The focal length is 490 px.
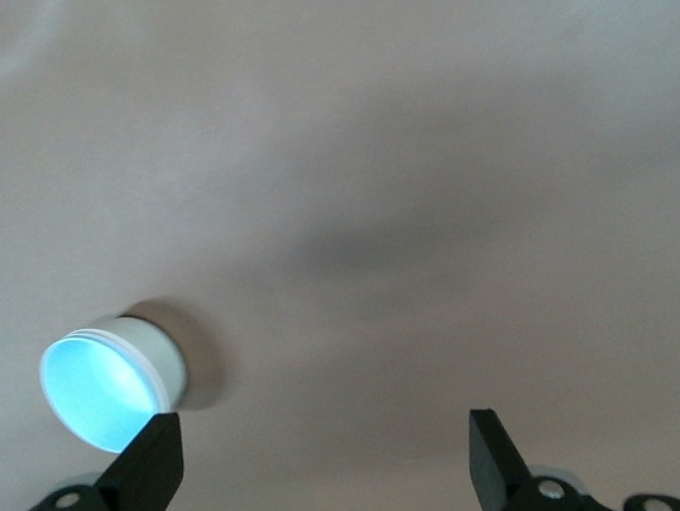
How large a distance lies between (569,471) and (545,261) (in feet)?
0.58

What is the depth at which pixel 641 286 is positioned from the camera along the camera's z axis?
0.31m

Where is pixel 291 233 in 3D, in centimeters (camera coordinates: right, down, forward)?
(-3.8, -1.7, 38.4)

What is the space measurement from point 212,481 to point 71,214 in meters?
0.30

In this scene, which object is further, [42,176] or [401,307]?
[42,176]

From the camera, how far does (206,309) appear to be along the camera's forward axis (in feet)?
1.45

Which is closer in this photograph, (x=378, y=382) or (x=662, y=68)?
(x=662, y=68)

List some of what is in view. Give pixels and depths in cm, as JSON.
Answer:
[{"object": "pale whitish outer wall", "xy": [168, 367], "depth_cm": 44.6}]

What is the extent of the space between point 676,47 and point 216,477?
0.53 metres

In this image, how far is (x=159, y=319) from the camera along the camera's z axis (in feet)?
1.52

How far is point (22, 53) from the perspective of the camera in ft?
1.34

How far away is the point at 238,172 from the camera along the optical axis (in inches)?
14.98

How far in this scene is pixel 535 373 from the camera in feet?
1.17

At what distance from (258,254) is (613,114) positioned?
272mm

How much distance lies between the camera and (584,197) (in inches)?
11.85

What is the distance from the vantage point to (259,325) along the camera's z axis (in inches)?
16.89

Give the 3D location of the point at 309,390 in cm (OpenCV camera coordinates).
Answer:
(-2.7, 11.9, 43.6)

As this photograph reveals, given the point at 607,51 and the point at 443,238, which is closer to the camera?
the point at 607,51
